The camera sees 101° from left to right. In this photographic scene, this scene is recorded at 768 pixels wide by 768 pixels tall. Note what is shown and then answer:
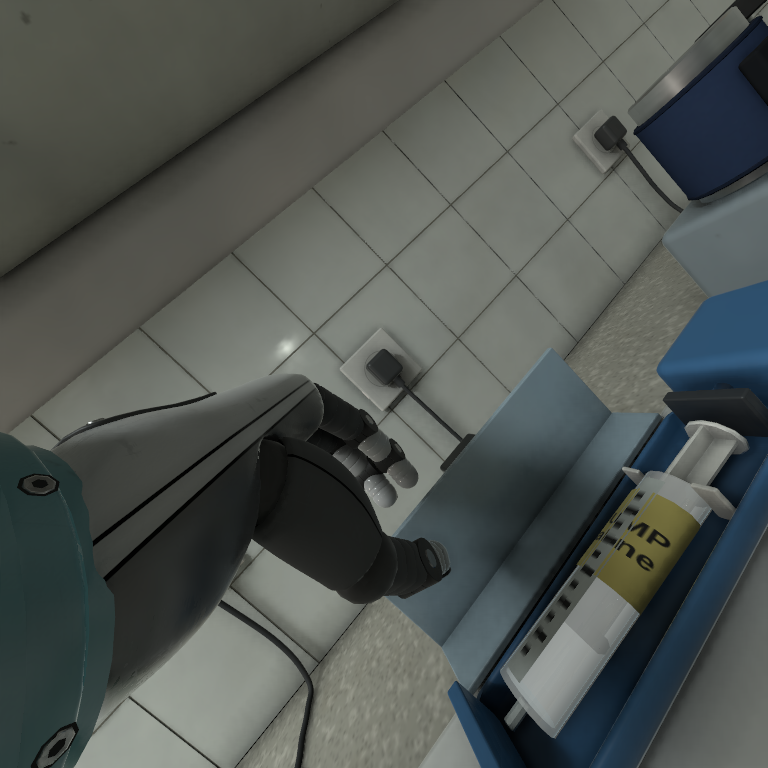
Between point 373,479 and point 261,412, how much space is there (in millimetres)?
109

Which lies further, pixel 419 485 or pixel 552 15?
pixel 552 15

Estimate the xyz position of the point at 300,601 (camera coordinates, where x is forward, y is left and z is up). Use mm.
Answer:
(394, 105, -273)

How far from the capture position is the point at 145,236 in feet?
1.31

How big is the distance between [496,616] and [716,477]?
0.12 m

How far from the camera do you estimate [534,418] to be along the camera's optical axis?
187 mm

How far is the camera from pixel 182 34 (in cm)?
32.0

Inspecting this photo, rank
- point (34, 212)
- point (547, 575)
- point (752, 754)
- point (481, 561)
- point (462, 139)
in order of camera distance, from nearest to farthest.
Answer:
point (752, 754) → point (547, 575) → point (481, 561) → point (34, 212) → point (462, 139)

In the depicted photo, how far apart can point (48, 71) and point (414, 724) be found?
2.021 ft

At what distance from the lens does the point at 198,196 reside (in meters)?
0.42

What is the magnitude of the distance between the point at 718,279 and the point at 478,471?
26.8cm

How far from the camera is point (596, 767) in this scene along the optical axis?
8.9cm

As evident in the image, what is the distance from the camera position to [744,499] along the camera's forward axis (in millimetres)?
110

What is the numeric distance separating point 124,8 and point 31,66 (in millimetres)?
94

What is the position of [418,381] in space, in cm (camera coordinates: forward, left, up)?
(45.1, -5.0, 0.4)

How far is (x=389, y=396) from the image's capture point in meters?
0.43

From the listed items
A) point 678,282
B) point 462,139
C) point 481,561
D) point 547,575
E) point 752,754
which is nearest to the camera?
point 752,754

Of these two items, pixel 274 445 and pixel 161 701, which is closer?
pixel 274 445

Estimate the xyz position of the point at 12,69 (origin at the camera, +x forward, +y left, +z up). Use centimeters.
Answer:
(25.3, 30.0, 25.4)

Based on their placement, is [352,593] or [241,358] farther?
[241,358]

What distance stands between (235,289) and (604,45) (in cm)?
79.8

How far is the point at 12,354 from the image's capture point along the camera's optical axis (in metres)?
0.36

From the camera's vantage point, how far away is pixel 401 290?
456mm
